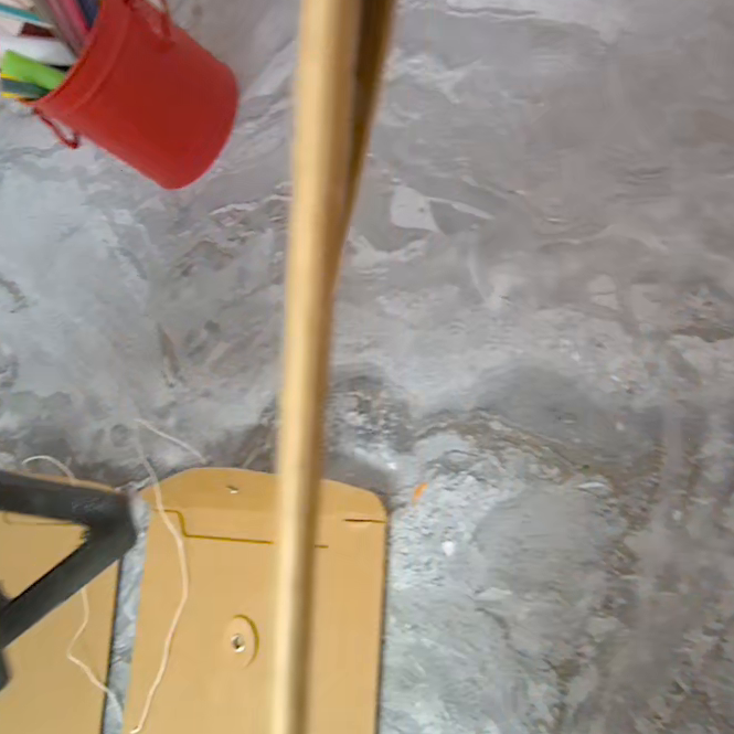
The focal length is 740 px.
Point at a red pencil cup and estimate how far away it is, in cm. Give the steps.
Pixel: (146, 97)
Edges: (82, 49), (229, 135)
Size in the image = √((229 − 82)² + (135 − 49)²) = 170 px
True size ≈ 10.9 cm
Depth = focal length × true size ÷ size in the image = 740 × 10.9 ÷ 170 = 47.4 cm
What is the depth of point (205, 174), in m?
0.515
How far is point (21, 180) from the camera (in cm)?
69.5
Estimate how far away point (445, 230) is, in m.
0.375
